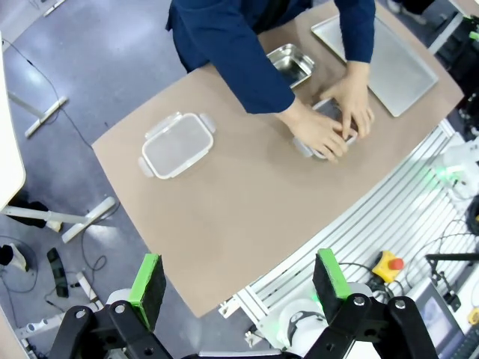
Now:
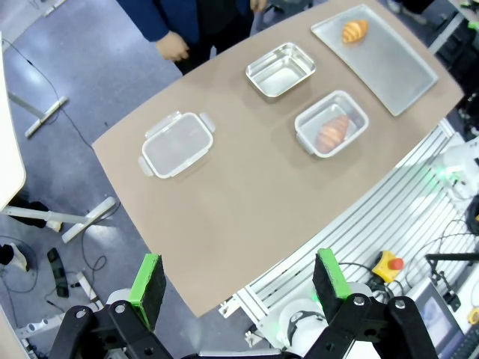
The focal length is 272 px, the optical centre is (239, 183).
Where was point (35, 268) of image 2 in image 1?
[35, 269]
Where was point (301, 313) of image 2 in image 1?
[302, 313]
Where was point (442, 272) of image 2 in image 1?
[442, 272]
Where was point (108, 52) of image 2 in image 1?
[108, 52]
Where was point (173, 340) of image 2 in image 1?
[173, 340]
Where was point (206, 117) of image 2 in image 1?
[207, 118]
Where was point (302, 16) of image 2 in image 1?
[303, 16]
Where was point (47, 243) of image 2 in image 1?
[47, 243]
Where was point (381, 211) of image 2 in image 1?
[381, 211]
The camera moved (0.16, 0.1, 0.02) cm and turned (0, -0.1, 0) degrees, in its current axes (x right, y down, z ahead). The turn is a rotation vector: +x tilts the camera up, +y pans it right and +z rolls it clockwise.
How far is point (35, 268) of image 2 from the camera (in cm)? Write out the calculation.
In image 1: (35, 269)
Lens distortion: too large to triangulate
Estimated depth ≈ 158.8 cm
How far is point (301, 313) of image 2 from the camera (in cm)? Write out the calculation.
In image 1: (302, 313)
Lens distortion: too large to triangulate
Estimated depth ≈ 64.3 cm
